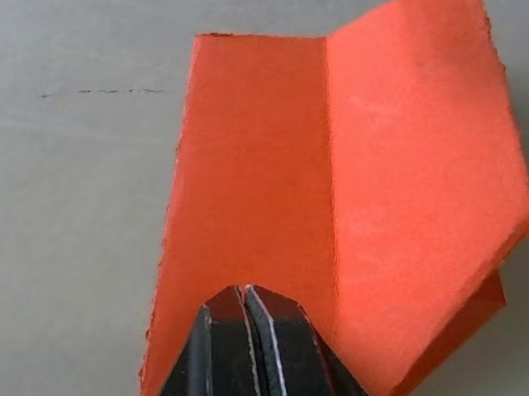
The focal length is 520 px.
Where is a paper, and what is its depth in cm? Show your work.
Pixel: (351, 172)
Endpoints: (162, 255), (495, 310)
Apparent size = sqrt((495 - 162)**2 + (310 - 255)**2) = 338 px
Physical size ~ 6.7 cm
Distance = focal length * physical size / apparent size = 520 * 6.7 / 338 = 10.3 cm
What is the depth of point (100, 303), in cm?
10.6
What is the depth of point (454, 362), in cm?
9.7
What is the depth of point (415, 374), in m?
0.090
